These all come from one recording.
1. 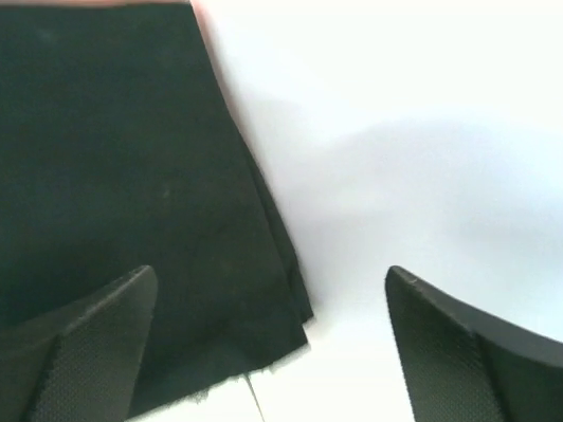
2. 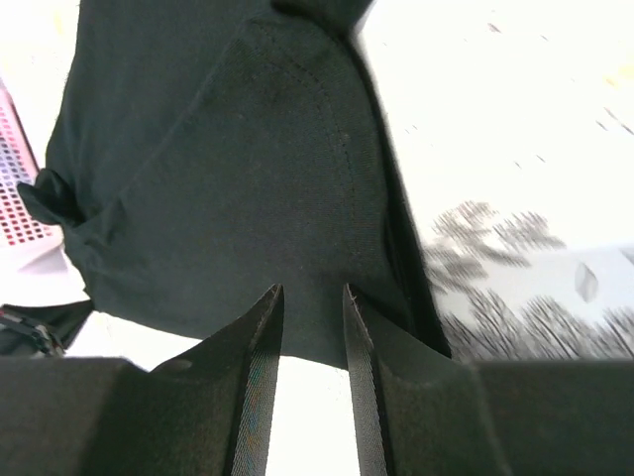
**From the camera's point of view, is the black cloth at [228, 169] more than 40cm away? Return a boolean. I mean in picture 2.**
False

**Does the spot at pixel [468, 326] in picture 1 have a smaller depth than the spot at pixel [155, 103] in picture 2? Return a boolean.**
True

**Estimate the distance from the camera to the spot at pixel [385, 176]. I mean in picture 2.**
12.2cm

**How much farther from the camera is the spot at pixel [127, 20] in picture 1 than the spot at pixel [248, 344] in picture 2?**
17.2cm

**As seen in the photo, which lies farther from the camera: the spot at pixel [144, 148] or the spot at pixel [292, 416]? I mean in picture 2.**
The spot at pixel [144, 148]

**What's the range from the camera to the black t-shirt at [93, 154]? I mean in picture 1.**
23.4cm

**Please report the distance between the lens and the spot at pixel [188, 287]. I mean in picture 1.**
24.0cm

